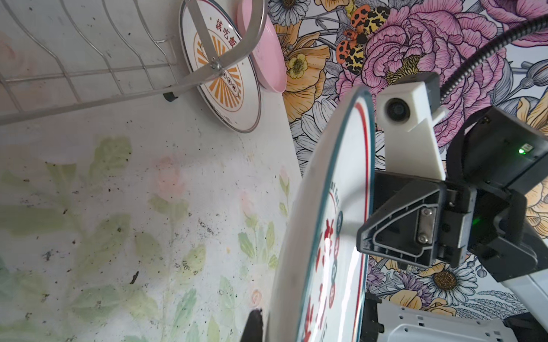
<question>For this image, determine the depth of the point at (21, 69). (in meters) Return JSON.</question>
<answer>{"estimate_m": 0.180}</answer>
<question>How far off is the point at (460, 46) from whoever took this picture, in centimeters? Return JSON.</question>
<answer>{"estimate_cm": 59.1}</answer>
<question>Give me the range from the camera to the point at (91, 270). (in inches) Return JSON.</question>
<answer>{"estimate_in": 7.5}</answer>
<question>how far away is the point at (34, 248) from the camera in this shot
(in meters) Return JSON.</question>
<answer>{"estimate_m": 0.164}</answer>
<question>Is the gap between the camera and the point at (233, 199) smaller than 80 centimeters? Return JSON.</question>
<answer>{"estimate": true}</answer>
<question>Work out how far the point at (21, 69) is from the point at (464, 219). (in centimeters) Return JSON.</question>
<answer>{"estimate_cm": 34.7}</answer>
